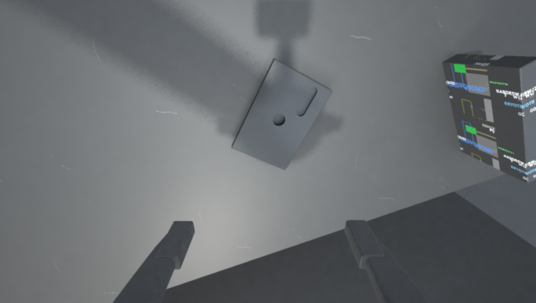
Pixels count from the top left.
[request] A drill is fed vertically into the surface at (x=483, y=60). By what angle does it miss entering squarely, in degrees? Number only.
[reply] 90
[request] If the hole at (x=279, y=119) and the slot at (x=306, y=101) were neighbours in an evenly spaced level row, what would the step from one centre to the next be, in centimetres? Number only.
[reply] 4.0
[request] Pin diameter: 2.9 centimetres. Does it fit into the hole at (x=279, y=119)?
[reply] no
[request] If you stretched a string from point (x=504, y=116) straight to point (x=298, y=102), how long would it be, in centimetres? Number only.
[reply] 22.2
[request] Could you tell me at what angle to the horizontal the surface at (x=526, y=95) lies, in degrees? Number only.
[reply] 1
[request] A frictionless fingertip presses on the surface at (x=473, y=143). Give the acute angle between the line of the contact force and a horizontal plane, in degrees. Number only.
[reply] 0
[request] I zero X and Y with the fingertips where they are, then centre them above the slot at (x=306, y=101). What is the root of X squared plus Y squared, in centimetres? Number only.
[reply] 6.9
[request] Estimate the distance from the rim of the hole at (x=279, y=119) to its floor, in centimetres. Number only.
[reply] 0.8
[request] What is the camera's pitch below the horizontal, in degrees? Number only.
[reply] 65
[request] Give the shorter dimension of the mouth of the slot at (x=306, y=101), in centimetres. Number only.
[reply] 1.1
